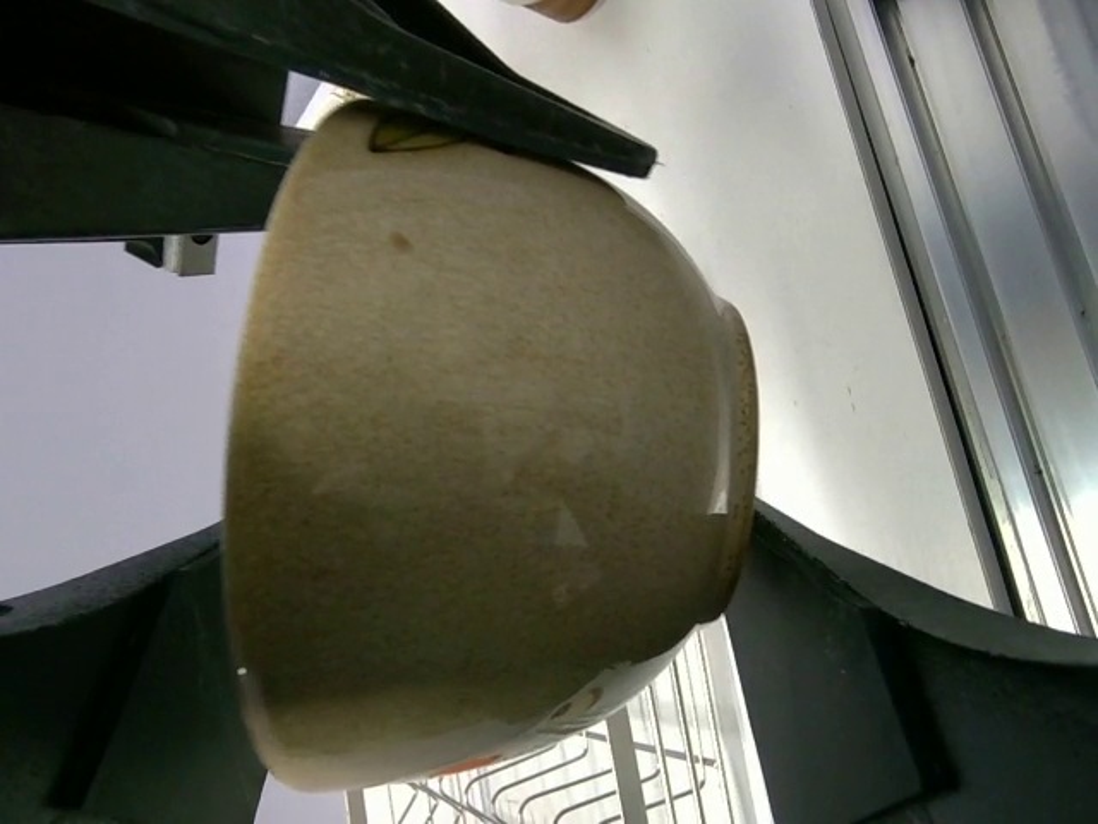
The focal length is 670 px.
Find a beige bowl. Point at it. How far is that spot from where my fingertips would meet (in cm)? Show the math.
Where the fingertips would meet: pixel (519, 496), depth ~ 14.9 cm
Beige bowl: pixel (479, 483), depth ~ 7.6 cm
Forward = object depth - fingertip depth = 7.6 - 14.9 = -7.3 cm
Right of the fingertips ~ -0.2 cm
Down from the fingertips ~ -1.0 cm
Distance = sqrt(forward**2 + right**2 + down**2) = sqrt((-7.3)**2 + (-0.2)**2 + (-1.0)**2) = 7.4 cm
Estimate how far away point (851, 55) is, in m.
0.298
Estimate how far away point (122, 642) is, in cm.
7.7
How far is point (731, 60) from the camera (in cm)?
34.6
